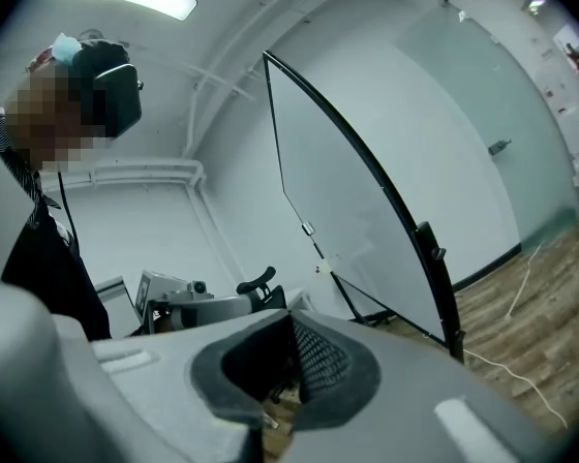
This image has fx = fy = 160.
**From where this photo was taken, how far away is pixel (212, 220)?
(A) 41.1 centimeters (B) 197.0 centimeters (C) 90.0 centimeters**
B

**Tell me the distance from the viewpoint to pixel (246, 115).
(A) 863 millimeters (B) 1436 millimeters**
B

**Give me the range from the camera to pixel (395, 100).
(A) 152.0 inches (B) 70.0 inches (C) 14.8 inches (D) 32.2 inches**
D

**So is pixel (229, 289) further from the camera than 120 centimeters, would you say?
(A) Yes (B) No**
A

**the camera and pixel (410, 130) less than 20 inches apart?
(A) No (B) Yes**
A

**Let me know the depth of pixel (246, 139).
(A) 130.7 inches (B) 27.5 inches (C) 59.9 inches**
C

